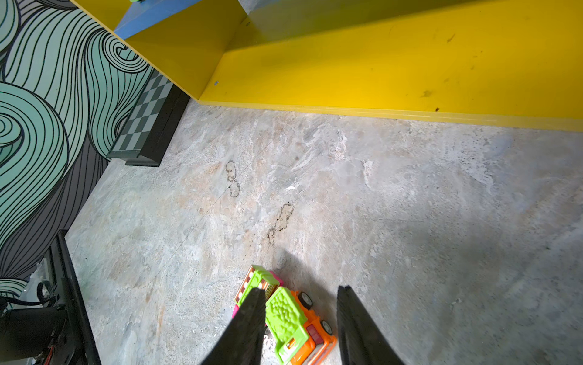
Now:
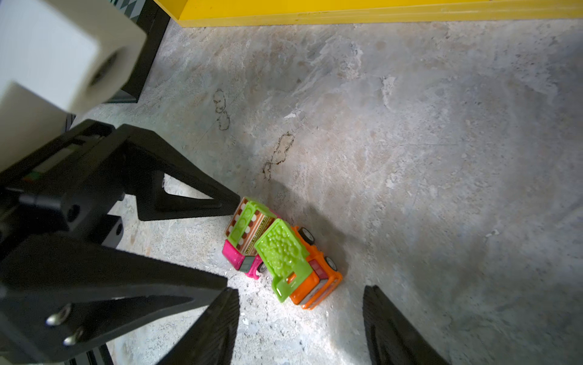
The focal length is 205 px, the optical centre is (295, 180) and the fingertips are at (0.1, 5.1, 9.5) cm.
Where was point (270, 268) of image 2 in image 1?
[273, 333]
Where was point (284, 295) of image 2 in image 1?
[286, 360]
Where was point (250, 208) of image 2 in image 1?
[257, 276]
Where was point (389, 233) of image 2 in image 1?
[374, 298]
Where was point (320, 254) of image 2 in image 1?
[317, 318]
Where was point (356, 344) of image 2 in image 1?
out of view
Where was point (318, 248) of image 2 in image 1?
[315, 311]
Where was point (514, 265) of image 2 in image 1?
[476, 332]
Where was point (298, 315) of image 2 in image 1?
out of view
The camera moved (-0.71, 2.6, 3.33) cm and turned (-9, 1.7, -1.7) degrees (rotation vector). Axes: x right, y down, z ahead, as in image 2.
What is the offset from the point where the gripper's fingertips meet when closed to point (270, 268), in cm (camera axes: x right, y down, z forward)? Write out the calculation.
Match in image 1: (273, 333)
Lens distortion: small, but non-square pixels can throw off triangulation
Depth by eye: about 12.5 cm
Right of the camera: about -1.6 cm
Down from the camera: about 5.0 cm
From the fingertips = (right, down, depth) - fingertips = (-1.6, 5.0, 12.5) - (0.1, 5.1, 9.5) = (-1.7, -0.1, 3.0) cm
Between the fingers? no
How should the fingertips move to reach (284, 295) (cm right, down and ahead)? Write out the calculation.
Match in image 1: (286, 360)
Lens distortion: small, but non-square pixels can throw off triangulation
Depth by eye: about 11.4 cm
Right of the camera: about -0.6 cm
Down from the camera: about 6.0 cm
From the fingertips = (right, down, depth) - fingertips = (-0.6, 6.0, 11.4) - (0.1, 5.1, 9.5) = (-0.7, 0.9, 1.9) cm
Between the fingers? maybe
